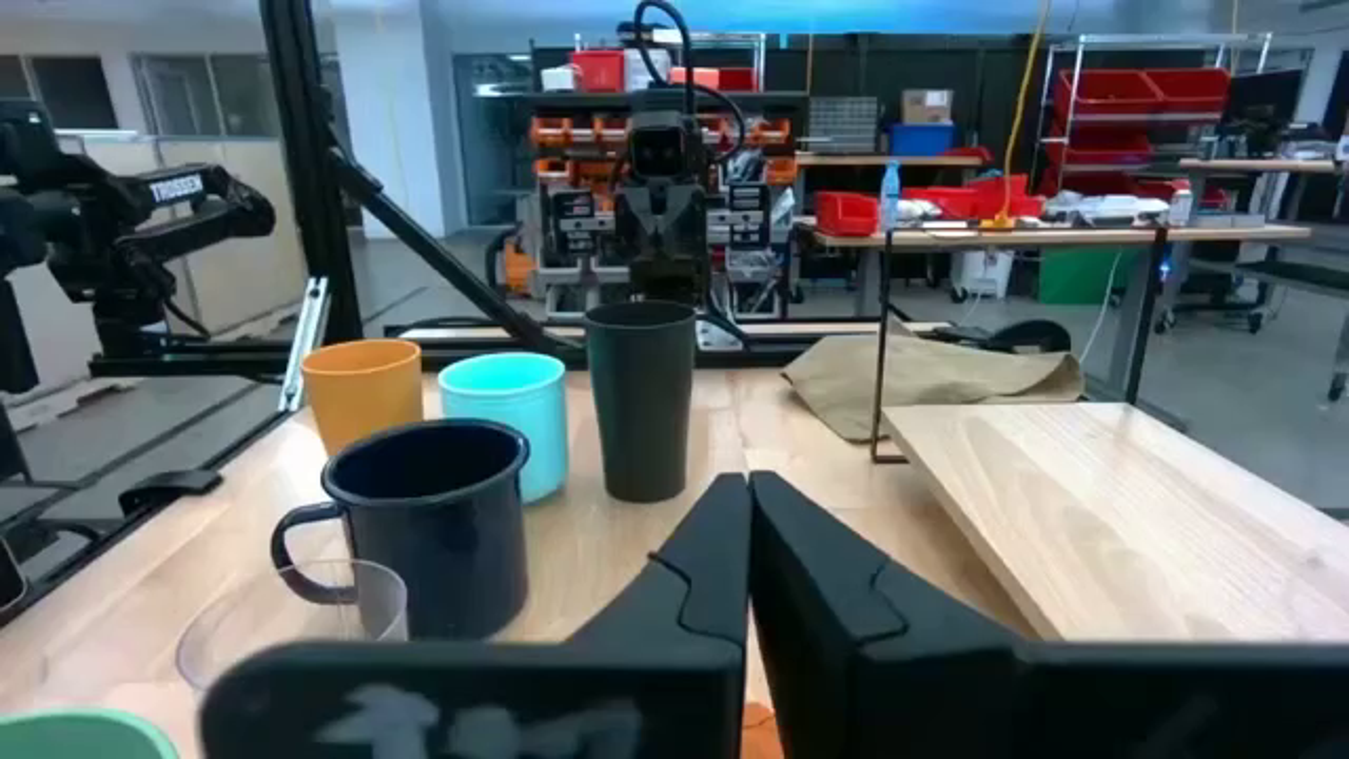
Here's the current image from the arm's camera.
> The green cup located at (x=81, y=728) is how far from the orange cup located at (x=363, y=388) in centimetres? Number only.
30.8
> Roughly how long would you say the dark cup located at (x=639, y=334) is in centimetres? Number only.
13.8
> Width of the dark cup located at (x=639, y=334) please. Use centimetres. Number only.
6.3
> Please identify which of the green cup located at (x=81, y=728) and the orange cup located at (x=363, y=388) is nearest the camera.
green cup
